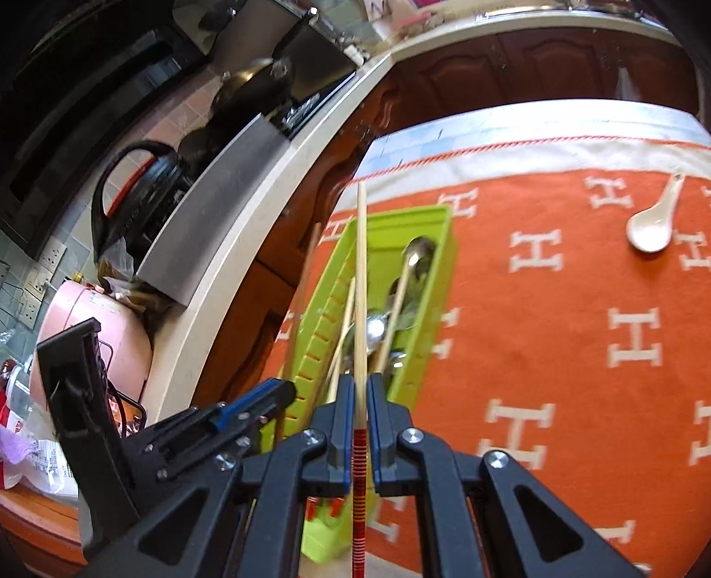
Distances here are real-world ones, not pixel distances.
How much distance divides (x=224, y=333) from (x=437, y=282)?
28.9cm

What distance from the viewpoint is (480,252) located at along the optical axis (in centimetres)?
23.4

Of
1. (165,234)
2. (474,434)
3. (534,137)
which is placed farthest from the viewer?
(165,234)

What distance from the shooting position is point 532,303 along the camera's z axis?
0.183 m

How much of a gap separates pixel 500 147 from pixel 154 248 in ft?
1.538

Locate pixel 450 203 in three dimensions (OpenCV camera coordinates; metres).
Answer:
(0.106, -0.097, 0.288)

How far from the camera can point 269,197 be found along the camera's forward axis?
378 millimetres

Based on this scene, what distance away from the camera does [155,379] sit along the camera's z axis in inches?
12.03

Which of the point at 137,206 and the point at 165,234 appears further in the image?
the point at 137,206

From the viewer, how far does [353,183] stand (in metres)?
0.435

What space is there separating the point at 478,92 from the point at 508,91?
10.2 cm

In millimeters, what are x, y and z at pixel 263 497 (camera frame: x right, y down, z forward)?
(-22, 50, 50)

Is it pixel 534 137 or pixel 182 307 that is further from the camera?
pixel 182 307

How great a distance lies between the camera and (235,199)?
0.393 meters

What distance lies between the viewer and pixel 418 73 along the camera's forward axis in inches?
27.55

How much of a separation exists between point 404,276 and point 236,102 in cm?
63.1

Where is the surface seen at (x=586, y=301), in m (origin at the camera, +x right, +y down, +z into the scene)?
(0.172, 0.006, 0.154)

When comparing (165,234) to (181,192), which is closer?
(165,234)

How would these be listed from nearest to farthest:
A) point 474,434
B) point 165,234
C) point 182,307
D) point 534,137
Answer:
point 474,434
point 534,137
point 165,234
point 182,307

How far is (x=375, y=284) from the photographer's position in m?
0.287

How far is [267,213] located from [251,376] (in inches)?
9.51

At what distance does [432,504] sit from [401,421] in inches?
1.51

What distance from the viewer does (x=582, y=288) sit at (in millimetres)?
161
